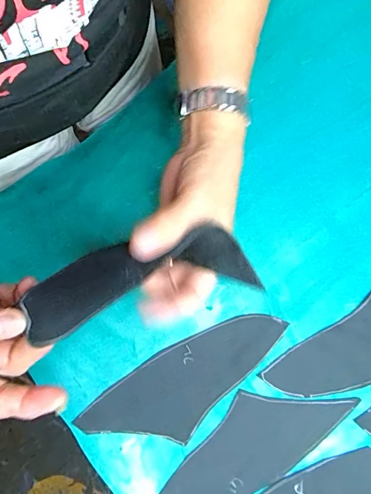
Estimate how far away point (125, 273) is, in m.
0.239
